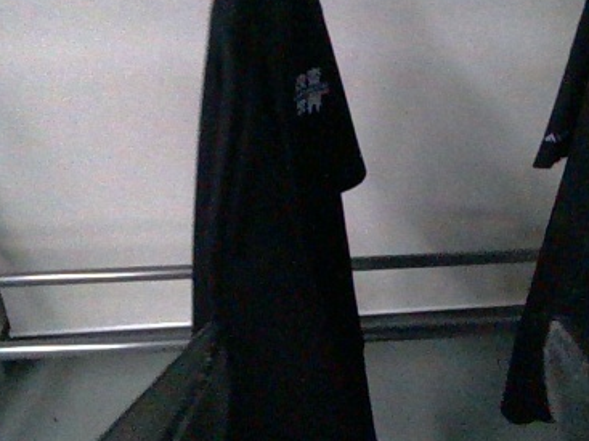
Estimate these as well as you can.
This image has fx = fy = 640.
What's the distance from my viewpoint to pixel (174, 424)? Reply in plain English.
Approximately 7.9 cm.
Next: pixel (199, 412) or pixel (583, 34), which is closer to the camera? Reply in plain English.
Closer: pixel (199, 412)
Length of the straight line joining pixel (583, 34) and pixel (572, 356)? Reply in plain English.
My estimate is 70.7 cm.
